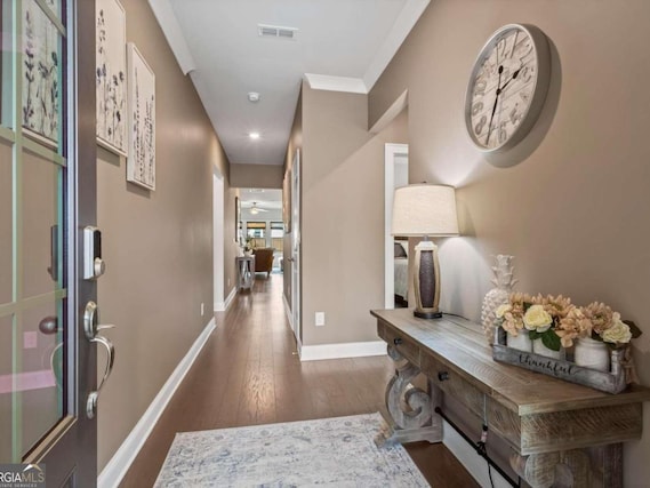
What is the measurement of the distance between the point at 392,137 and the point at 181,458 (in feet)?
10.1

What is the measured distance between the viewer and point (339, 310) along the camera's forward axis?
10.7ft

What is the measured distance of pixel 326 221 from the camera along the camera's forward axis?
325cm

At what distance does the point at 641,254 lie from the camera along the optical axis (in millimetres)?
861

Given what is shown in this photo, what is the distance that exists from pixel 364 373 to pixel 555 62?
2.49 m

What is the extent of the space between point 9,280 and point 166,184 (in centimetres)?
201

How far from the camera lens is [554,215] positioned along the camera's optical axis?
113cm

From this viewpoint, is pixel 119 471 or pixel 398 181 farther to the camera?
pixel 398 181

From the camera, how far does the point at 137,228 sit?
190 cm

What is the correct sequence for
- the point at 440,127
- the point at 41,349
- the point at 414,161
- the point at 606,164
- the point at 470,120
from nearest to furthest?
the point at 41,349 < the point at 606,164 < the point at 470,120 < the point at 440,127 < the point at 414,161

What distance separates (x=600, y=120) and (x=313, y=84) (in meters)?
2.65

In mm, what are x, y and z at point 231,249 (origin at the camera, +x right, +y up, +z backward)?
(-1784, -108, -6527)

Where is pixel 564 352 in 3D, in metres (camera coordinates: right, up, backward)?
(0.68, -0.31, -0.93)

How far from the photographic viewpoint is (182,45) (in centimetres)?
261

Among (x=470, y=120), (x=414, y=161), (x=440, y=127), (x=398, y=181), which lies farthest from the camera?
(x=398, y=181)

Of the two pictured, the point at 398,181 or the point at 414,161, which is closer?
the point at 414,161

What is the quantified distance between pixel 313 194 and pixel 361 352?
1.61 meters

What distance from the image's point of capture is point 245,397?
2432mm

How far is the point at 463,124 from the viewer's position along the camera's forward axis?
1.66 metres

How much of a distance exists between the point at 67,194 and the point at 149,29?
191cm

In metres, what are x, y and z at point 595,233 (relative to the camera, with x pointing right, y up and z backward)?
(0.82, 0.03, -0.99)

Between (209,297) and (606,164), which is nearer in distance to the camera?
(606,164)

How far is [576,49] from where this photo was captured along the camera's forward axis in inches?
41.3
